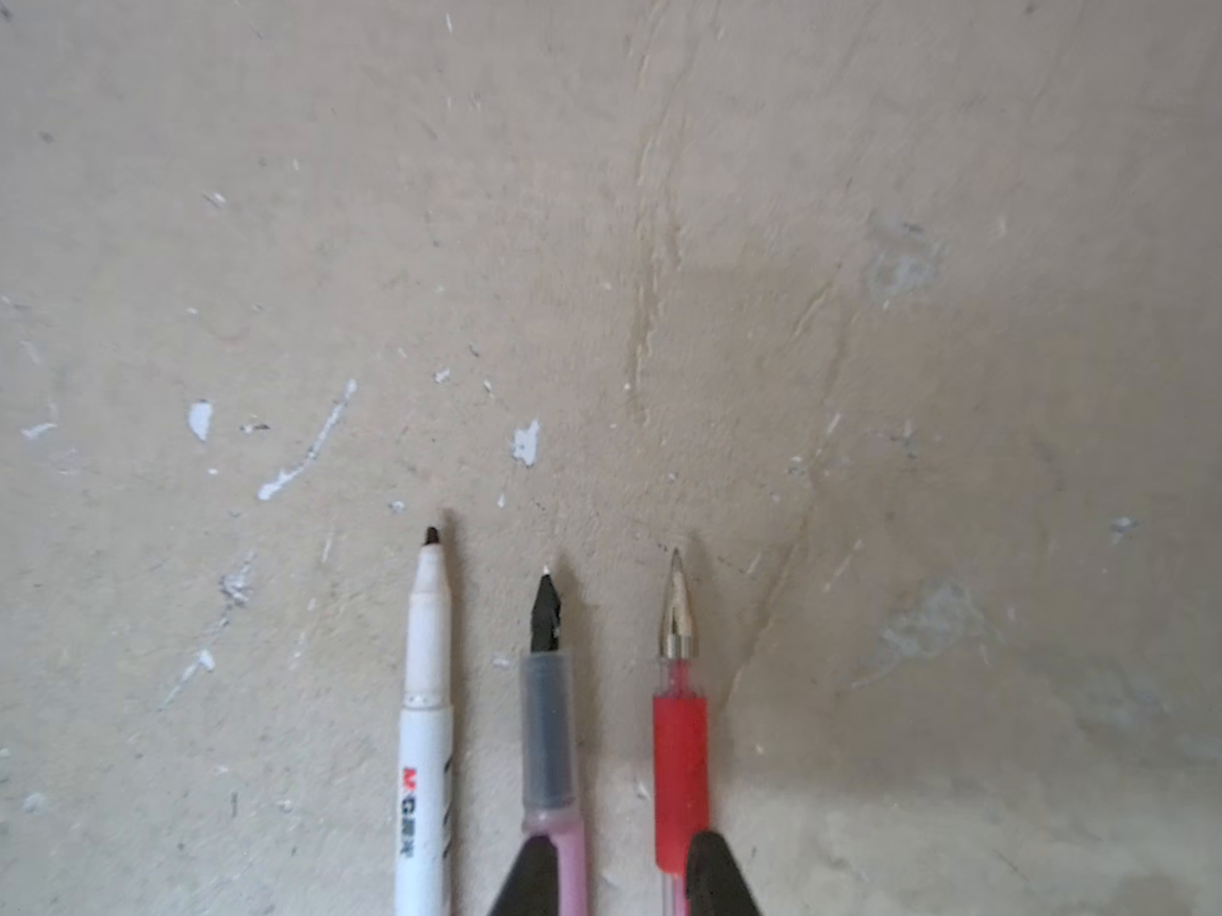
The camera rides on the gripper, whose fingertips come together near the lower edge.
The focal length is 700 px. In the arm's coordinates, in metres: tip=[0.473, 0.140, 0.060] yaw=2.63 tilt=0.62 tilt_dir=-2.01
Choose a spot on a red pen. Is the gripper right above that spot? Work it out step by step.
Red pen: at (681, 743)
Where the gripper would land: (628, 794)
Offset right in the image ≈ 0.010 m
Offset up in the image ≈ 0.010 m
Image right, in the arm's axes = (cos(yaw), sin(yaw)) = (cos(2.63), sin(2.63)) = (-0.872, 0.490)
Image up, in the arm's axes = (-sin(yaw), cos(yaw)) = (-0.490, -0.872)
Move = offset right × image right + offset up × image up = 0.010 × (-0.872, 0.490) + 0.010 × (-0.490, -0.872) = (-0.014, -0.004) m
New position = tip + move = (0.473, 0.140) + (-0.014, -0.004) = (0.459, 0.136) m
Length of the move = √((-0.014)² + (-0.004)²) = 0.015 m
Lined up (within 0.02 m)? 0.015 < 0.02, so yes
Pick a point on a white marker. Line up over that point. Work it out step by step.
White marker: at (425, 723)
Where the gripper would land: (628, 794)
Offset right in the image ≈ -0.038 m
Offset up in the image ≈ 0.013 m
Image right, in the arm's axes = (cos(yaw), sin(yaw)) = (cos(2.63), sin(2.63)) = (-0.872, 0.490)
Image up, in the arm's axes = (-sin(yaw), cos(yaw)) = (-0.490, -0.872)
Move = offset right × image right + offset up × image up = -0.038 × (-0.872, 0.490) + 0.013 × (-0.490, -0.872) = (0.027, -0.030) m
New position = tip + move = (0.473, 0.140) + (0.027, -0.030) = (0.500, 0.110) m
Length of the move = √(0.027² + (-0.030)²) = 0.040 m
Lined up to begin with (within 0.02 m)? 0.040 ≥ 0.02, so no
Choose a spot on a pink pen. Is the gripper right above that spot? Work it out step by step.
Pink pen: at (551, 732)
Where the gripper would land: (628, 794)
Offset right in the image ≈ -0.014 m
Offset up in the image ≈ 0.012 m
Image right, in the arm's axes = (cos(yaw), sin(yaw)) = (cos(2.63), sin(2.63)) = (-0.872, 0.490)
Image up, in the arm's axes = (-sin(yaw), cos(yaw)) = (-0.490, -0.872)
Move = offset right × image right + offset up × image up = -0.014 × (-0.872, 0.490) + 0.012 × (-0.490, -0.872) = (0.006, -0.017) m
New position = tip + move = (0.473, 0.140) + (0.006, -0.017) = (0.479, 0.123) m
Length of the move = √(0.006² + (-0.017)²) = 0.018 m
Lined up (within 0.02 m)? 0.018 < 0.02, so yes
